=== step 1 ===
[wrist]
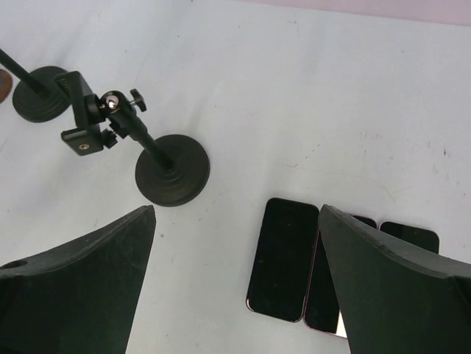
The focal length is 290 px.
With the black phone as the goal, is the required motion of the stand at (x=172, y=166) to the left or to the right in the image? right
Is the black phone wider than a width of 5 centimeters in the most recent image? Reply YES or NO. YES
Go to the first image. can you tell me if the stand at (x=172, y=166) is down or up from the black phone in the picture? up
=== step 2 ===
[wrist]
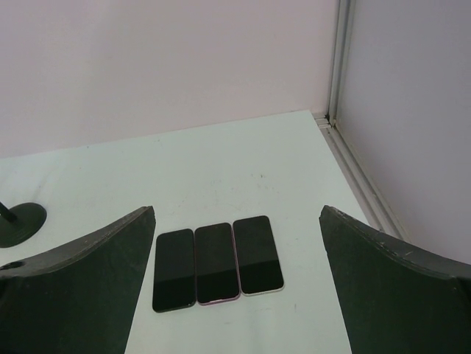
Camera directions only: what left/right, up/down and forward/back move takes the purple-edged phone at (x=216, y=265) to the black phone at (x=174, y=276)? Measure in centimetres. 7 left; 2 down; 0 back
